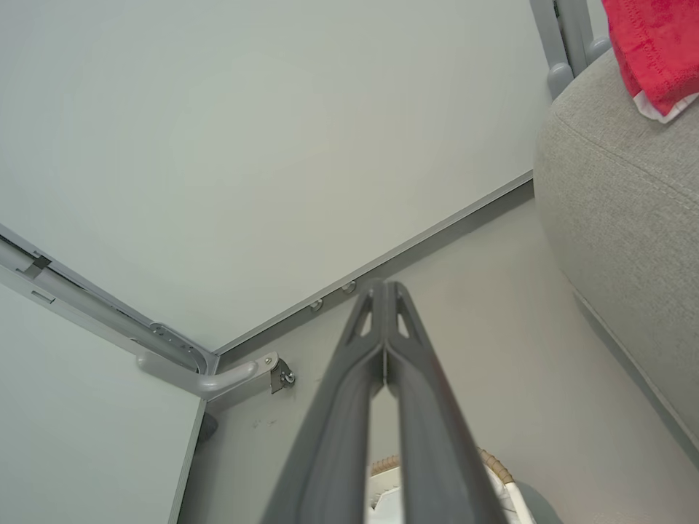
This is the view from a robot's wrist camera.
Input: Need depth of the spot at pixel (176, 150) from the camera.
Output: 62.2 cm from the camera.
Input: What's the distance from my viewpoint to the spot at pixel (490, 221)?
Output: 77.0 cm from the camera.
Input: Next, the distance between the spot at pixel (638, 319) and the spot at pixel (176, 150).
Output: 67.7 cm or so.
